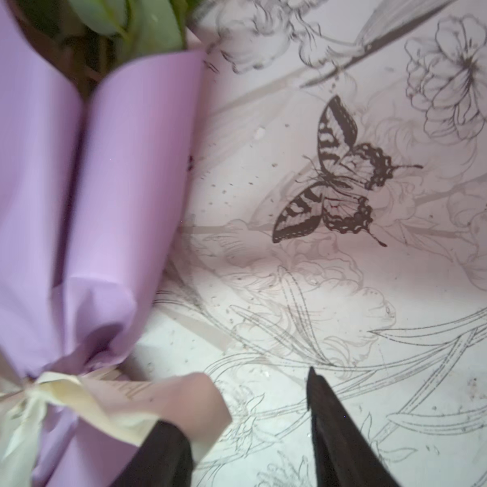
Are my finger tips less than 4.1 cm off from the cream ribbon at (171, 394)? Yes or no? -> yes
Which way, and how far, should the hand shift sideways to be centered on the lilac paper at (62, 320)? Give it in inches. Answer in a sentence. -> Laterally, the lilac paper at (62, 320) lies away from the gripper tips by 3.6 in to the left.
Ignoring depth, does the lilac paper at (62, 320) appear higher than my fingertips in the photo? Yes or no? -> Yes.
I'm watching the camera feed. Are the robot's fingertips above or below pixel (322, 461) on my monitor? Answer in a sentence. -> In the photo, the robot's fingertips are above pixel (322, 461).
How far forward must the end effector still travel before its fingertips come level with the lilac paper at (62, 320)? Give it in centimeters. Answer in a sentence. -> Along where the gripper points, the separation between its tips and the lilac paper at (62, 320) is 4.3 cm.
